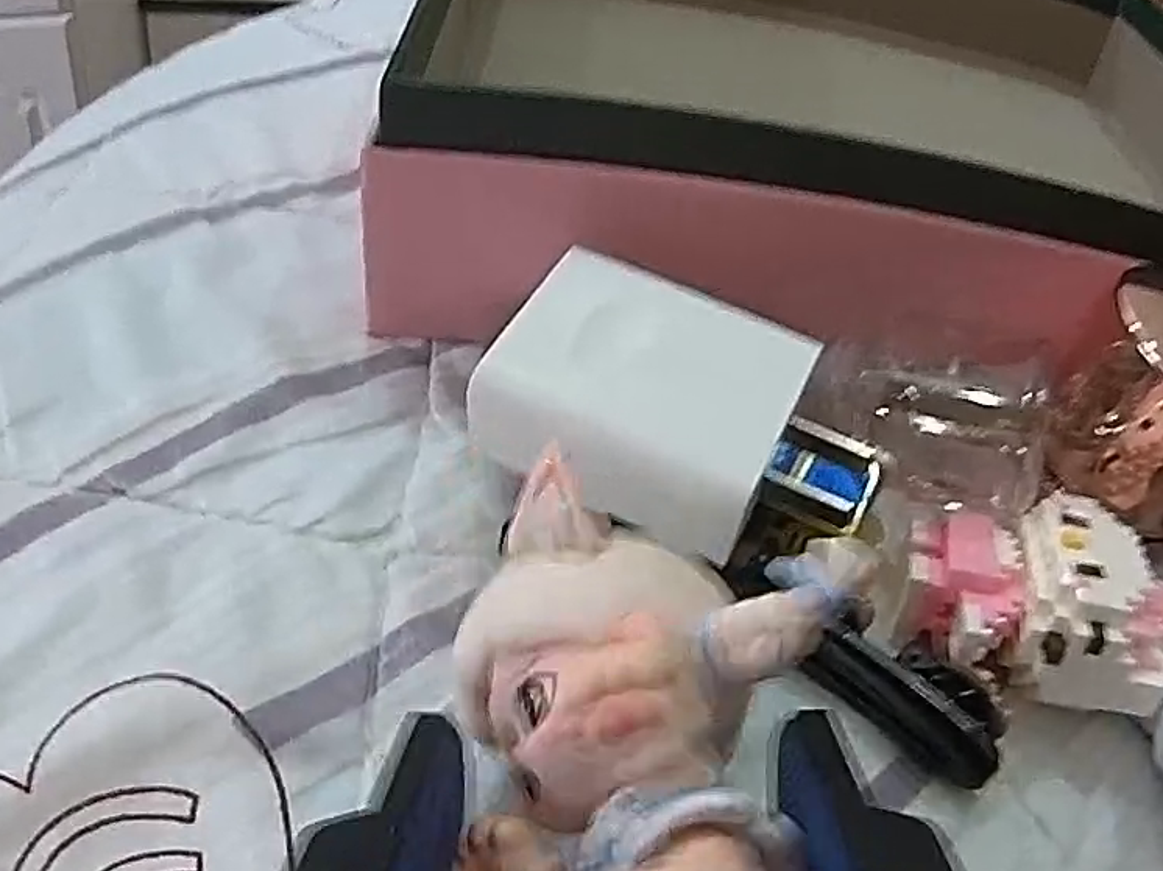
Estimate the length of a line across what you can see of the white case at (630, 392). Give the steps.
True size ≈ 4.8 cm
Endpoints: (500, 333), (769, 455)
Size in the image = √((769 − 500)² + (455 − 333)²) = 295 px
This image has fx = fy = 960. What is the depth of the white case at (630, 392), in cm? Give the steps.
Depth = focal length × true size / size in the image = 960 × 4.8 / 295 = 15.6 cm
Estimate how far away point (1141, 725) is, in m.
0.156
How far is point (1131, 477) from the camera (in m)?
0.177
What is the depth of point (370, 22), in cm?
29.9
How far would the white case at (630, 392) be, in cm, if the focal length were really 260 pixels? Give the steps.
Depth = focal length × true size / size in the image = 260 × 4.8 / 295 = 4.2 cm
